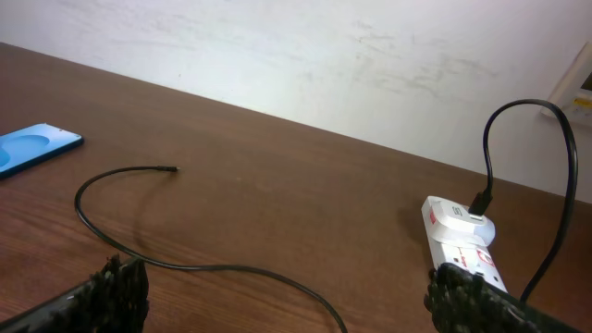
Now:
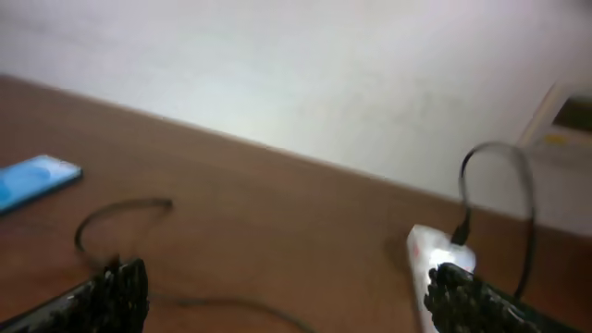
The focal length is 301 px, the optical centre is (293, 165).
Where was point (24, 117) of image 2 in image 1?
[23, 85]
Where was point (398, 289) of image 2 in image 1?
[412, 257]
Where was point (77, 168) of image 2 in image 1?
[77, 135]
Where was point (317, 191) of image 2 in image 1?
[327, 160]
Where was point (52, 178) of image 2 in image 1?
[51, 145]
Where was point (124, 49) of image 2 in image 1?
[123, 15]
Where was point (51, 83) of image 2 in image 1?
[51, 53]
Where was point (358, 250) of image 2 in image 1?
[370, 219]
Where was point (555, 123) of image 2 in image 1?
[583, 87]
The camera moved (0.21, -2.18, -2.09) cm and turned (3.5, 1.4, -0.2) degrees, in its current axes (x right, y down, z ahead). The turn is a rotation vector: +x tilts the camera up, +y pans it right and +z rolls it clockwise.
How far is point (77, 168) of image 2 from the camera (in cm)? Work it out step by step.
Same point in image 1: (77, 135)
Lens distortion: small
With the camera's turn undone = (77, 135) rotated by (-3.5, -1.4, 0.2) degrees = (67, 152)
Parallax in y = 152 − 168 = -16 px
Pixels from centre = 152 − 165 = -13 px
Depth = (focal length × move down − pixels from centre × move ahead) ÷ parallax = (301 × (-2.18) − (-13) × (-2.09)) ÷ (-16) = (-656.18 − 27.17) ÷ (-16) = -683.35 ÷ (-16) = 42.7 cm
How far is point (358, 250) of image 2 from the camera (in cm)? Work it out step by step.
Same point in image 1: (370, 219)
Lens distortion: small
With the camera's turn undone = (370, 219) rotated by (-3.5, -1.4, 0.2) degrees = (363, 238)
Parallax in y = 238 − 250 = -12 px
Pixels from centre = 238 − 165 = 73 px
Depth = (focal length × move down − pixels from centre × move ahead) ÷ parallax = (301 × (-2.18) − 73 × (-2.09)) ÷ (-12) = (-656.18 − (-152.57)) ÷ (-12) = -503.61 ÷ (-12) = 42.0 cm
